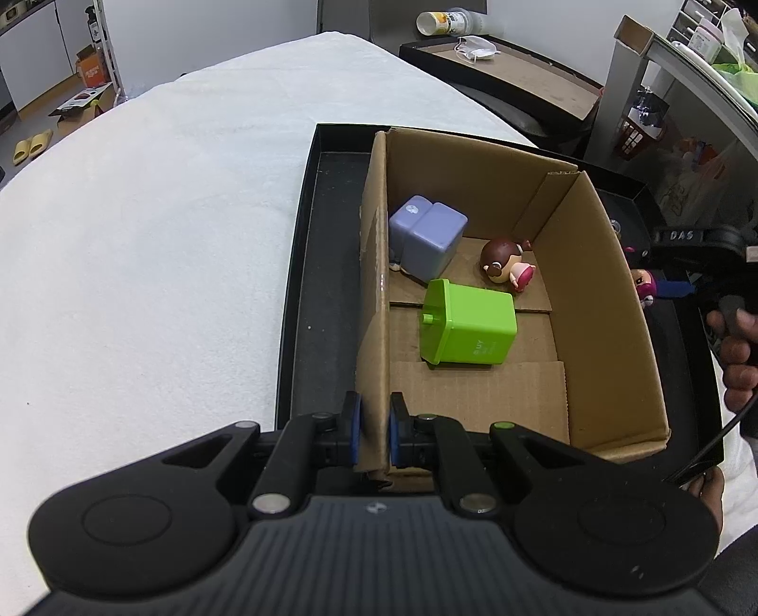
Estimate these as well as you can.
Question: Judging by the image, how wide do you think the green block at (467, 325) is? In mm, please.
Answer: Probably around 60 millimeters.

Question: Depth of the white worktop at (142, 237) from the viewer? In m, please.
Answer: Somewhere near 0.265 meters.

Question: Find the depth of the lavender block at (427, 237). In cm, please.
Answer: Roughly 21.8 centimeters.

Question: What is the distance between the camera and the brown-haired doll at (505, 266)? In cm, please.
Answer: 24.1 centimeters.

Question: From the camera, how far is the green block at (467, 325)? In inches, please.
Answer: I'd estimate 7.6 inches.

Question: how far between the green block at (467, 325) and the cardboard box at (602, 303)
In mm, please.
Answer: It's about 91 millimeters.

